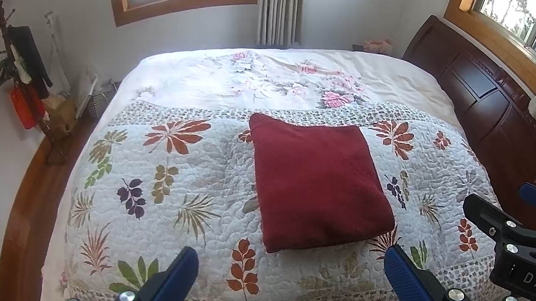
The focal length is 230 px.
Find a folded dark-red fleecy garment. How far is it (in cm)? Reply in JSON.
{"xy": [316, 182], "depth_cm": 39.5}
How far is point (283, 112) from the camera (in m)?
0.767
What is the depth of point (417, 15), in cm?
137.9
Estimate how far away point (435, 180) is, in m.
0.601
